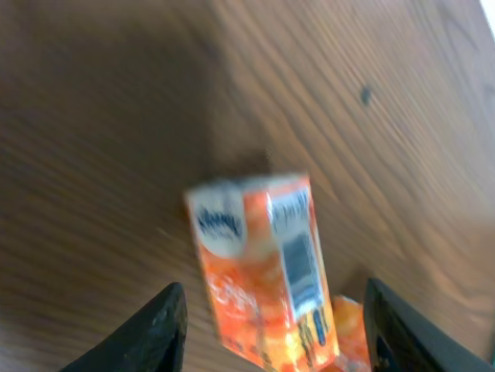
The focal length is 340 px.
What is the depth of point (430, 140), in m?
0.304
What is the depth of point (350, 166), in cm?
22.6
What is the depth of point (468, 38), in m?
0.374
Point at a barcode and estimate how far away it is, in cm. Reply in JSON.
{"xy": [301, 266], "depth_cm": 11.9}
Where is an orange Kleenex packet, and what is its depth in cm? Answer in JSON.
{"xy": [250, 213], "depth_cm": 11.4}
